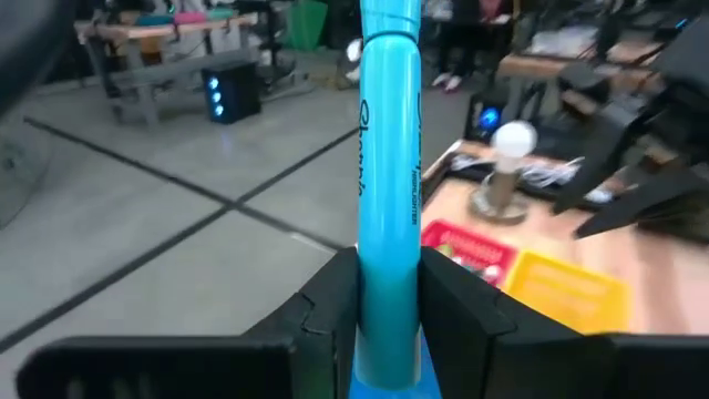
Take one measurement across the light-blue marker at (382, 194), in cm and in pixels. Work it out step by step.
True span ≈ 1.6 cm
Edge pixels: (359, 194), (419, 195)
Span in pixels = √((419 − 359)² + (195 − 194)²) = 60 px
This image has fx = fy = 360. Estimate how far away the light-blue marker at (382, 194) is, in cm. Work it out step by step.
Depth = focal length × true span / span in pixels = 360 × 1.6 / 60 = 9.6 cm
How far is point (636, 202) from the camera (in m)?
0.236
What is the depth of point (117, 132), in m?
3.185
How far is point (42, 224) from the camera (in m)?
1.992
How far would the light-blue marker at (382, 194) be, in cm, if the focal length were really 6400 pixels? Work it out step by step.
Depth = focal length × true span / span in pixels = 6400 × 1.6 / 60 = 170.7 cm
